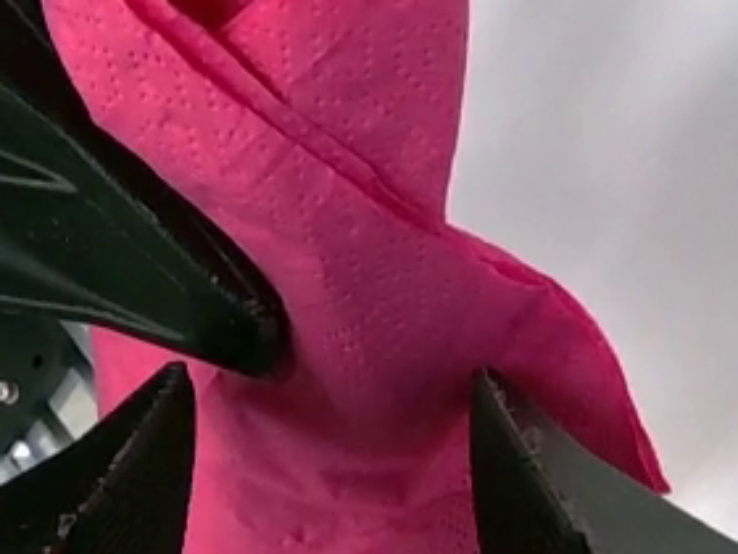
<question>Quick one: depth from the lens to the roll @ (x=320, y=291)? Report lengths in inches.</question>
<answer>roughly 5.2in</answer>
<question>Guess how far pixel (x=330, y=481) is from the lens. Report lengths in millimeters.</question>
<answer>roughly 160mm</answer>
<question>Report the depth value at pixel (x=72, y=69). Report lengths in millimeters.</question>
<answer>roughly 117mm</answer>
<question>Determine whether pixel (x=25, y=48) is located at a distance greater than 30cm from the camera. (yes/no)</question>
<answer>no</answer>
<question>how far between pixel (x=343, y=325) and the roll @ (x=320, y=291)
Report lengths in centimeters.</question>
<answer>roughly 0.7cm</answer>
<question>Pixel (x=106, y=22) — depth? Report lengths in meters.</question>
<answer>roughly 0.110m</answer>
